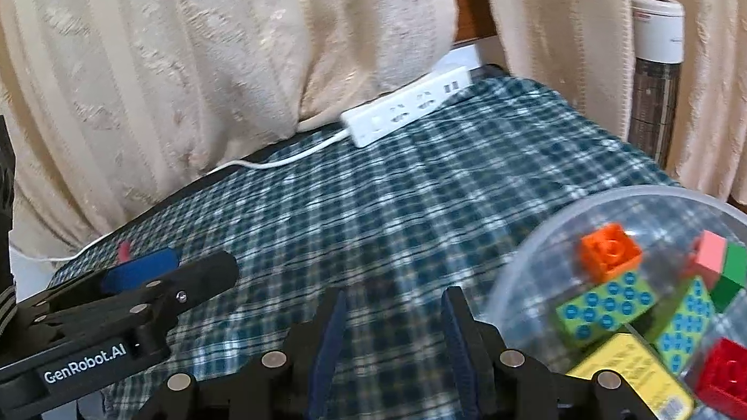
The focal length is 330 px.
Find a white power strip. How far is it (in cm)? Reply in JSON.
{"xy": [380, 117], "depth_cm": 40.4}
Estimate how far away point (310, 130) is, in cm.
49.0
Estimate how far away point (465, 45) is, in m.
0.490
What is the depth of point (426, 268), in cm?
23.8
